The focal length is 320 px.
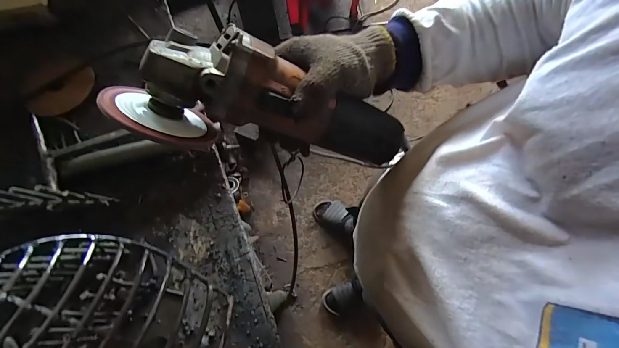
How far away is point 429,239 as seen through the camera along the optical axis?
26.7 cm

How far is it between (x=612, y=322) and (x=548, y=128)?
10.6 centimetres

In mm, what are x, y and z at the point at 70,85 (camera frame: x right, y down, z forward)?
(-329, -122, 437)

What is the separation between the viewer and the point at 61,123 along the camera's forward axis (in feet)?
1.366

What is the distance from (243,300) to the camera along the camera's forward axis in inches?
14.07

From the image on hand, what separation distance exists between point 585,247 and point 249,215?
3.816ft

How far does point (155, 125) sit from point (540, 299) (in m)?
0.293

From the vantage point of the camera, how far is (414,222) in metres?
0.281

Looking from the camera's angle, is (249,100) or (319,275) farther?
(319,275)

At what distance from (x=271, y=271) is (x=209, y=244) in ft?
2.907

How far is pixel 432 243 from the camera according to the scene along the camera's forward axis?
265mm

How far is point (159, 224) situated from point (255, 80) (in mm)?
236

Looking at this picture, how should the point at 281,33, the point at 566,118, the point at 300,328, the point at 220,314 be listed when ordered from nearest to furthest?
1. the point at 566,118
2. the point at 220,314
3. the point at 300,328
4. the point at 281,33

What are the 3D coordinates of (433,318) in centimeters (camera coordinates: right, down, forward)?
(10.2, 11.8, 26.0)

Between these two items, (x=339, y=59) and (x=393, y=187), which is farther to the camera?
(x=393, y=187)

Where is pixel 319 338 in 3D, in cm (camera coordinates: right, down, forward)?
(3.8, 60.2, 116.1)

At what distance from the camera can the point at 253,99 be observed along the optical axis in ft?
0.863

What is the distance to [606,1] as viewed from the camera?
179mm

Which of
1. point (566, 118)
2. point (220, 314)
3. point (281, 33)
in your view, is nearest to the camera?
point (566, 118)

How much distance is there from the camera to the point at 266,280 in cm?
107.2

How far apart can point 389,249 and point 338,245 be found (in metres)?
0.992

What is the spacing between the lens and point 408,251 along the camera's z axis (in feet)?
0.925

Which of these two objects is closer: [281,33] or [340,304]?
[340,304]
